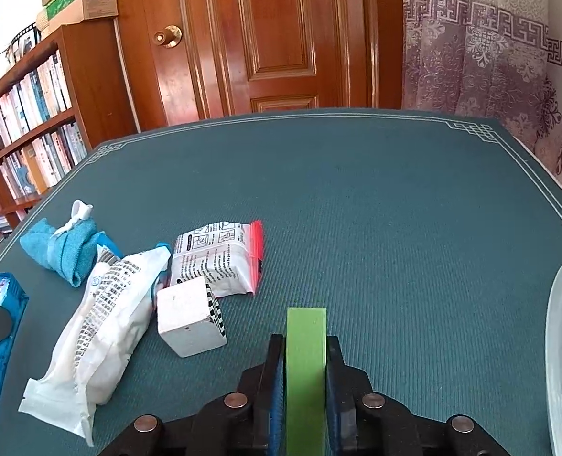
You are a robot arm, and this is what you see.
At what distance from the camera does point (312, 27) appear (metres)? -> about 0.65 metres
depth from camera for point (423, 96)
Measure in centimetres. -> about 40 centimetres
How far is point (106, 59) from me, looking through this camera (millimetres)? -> about 687 millimetres
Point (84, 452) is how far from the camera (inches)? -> about 4 inches
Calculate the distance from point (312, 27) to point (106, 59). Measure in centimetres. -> about 62 centimetres
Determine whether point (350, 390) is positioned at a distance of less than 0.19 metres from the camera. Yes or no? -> yes
